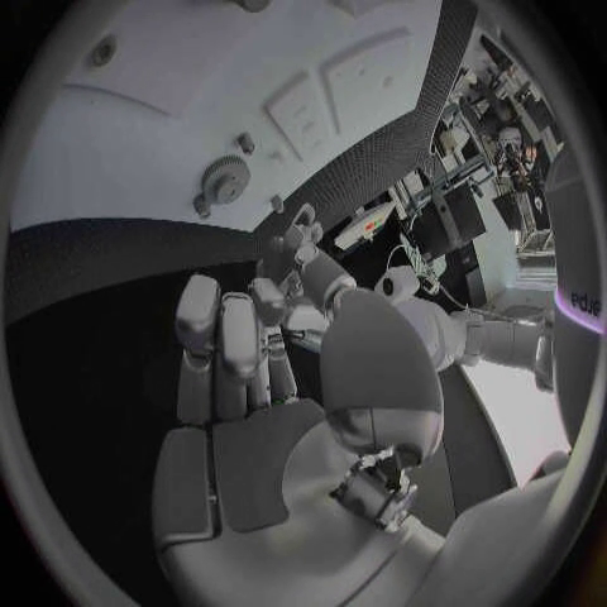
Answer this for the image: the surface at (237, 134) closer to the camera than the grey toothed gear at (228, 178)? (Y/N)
Y
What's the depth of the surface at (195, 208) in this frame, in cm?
~17.9 centimeters
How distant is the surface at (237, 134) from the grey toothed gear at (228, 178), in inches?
~1.6 inches
